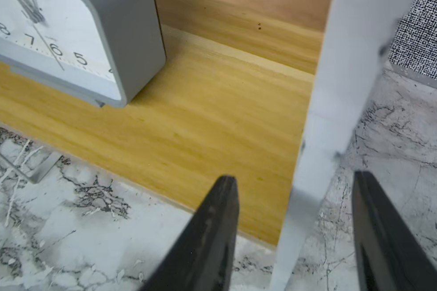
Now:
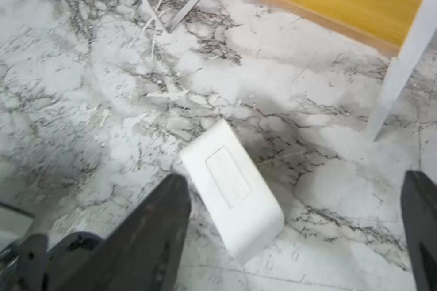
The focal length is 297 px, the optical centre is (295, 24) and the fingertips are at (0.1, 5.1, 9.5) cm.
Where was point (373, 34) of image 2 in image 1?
[251, 232]
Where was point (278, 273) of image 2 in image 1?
out of view
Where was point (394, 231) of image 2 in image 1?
out of view
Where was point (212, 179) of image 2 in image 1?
out of view
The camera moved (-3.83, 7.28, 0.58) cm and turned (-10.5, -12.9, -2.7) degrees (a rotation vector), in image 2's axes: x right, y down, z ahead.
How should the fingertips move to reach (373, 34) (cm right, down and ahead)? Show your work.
In image 1: (251, 232)
Lens distortion: small, but non-square pixels can throw off triangulation
Depth ~ 18.8 cm
Right of the camera = (x - centre x) * depth / focal length = (373 - 295) * 18.8 / 297 = 4.9 cm
Down from the camera = (y - centre y) * depth / focal length = (34 - 24) * 18.8 / 297 = 0.6 cm
From the fingertips = (right, down, depth) - fingertips = (4.9, 0.6, 18.8) - (0.1, 5.1, 9.5) = (4.8, -4.5, 9.3) cm
Between the fingers? no
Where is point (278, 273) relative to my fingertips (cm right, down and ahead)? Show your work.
In image 1: out of view, so can't triangulate
Depth ~ 25.2 cm
Right of the camera ~ -1.4 cm
Down from the camera ~ 19.8 cm
From the fingertips = (right, down, depth) - fingertips = (-1.4, 19.8, 25.2) - (0.1, 5.1, 9.5) = (-1.5, 14.7, 15.7) cm
Between the fingers? no
